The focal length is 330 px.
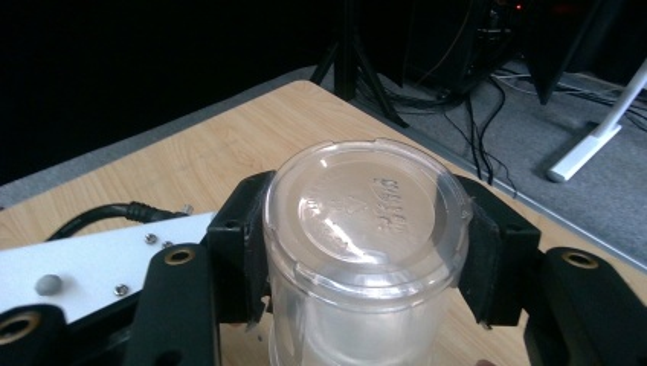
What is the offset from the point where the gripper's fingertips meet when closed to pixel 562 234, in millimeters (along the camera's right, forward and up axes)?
(253, 247, -50)

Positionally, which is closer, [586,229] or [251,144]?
[251,144]

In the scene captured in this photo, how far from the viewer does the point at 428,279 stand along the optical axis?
0.245 ft

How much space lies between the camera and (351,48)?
144.1 cm

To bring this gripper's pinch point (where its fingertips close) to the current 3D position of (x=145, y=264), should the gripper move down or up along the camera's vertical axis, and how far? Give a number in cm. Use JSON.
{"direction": "down", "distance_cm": 2.4}

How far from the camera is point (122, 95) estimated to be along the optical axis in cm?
128.9

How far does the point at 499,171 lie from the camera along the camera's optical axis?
50.65 inches

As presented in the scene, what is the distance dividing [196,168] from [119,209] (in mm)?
314

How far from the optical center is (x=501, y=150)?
4.514ft

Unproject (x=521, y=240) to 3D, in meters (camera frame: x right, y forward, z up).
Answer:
(0.042, 0.070, -0.012)

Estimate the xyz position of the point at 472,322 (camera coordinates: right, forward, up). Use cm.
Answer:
(13.5, 29.7, -12.6)

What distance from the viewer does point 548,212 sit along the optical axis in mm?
1134

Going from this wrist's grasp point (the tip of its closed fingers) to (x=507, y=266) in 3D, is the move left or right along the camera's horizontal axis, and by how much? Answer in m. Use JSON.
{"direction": "right", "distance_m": 0.032}

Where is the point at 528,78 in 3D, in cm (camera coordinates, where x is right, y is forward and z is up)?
(110.3, 176.5, 55.8)

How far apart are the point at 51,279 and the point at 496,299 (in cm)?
13.0

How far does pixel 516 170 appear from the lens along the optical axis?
128.8cm

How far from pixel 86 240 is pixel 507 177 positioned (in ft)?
4.567

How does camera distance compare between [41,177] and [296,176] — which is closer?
[296,176]

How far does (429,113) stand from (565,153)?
575 millimetres

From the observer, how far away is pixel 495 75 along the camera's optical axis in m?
1.798

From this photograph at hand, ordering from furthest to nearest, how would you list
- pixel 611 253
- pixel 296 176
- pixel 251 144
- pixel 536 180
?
1. pixel 536 180
2. pixel 611 253
3. pixel 251 144
4. pixel 296 176

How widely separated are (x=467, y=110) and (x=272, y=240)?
169.6cm

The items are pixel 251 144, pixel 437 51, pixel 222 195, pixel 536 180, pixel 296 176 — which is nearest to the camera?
pixel 296 176

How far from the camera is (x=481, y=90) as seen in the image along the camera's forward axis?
1.698 meters

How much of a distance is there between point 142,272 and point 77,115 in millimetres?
1436

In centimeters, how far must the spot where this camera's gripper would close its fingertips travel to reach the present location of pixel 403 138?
39.8
